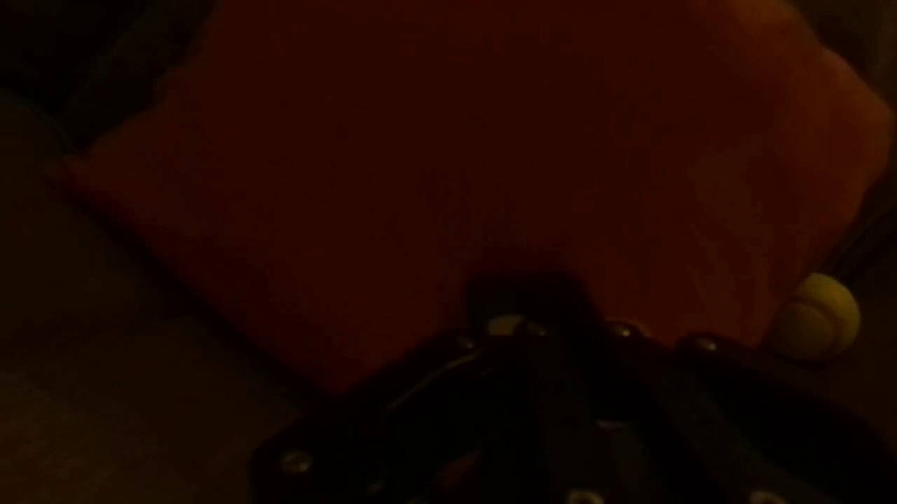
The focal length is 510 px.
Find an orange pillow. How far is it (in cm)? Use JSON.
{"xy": [449, 168], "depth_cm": 27.2}
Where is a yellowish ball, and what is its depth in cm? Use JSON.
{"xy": [816, 318], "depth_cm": 34.6}
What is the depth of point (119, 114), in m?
0.397
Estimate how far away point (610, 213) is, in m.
0.266
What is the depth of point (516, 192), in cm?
26.9
